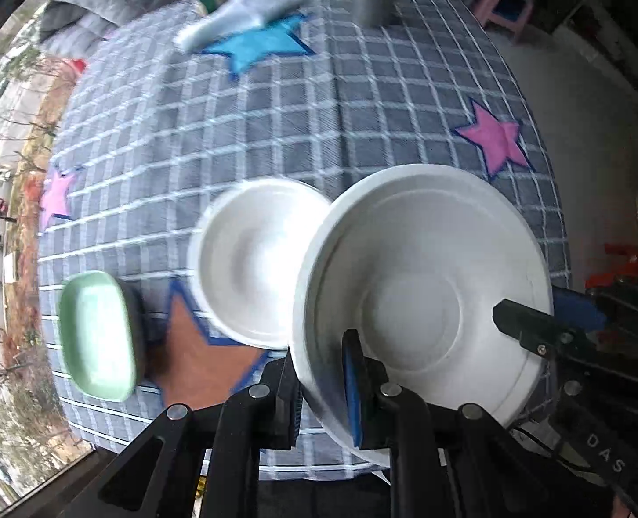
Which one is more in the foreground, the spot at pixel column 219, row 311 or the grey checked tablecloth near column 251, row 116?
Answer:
spot at pixel column 219, row 311
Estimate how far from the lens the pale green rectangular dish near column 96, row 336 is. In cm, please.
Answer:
23.6
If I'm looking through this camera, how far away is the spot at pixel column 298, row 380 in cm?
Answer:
8.8
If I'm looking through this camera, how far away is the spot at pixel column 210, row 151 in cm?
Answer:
25.5
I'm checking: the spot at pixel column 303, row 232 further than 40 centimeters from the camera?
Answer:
no
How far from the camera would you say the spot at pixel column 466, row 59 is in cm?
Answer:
26.9
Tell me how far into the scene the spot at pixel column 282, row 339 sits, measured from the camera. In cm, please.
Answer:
19.6
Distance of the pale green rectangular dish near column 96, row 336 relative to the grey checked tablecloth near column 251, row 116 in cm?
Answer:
31.5
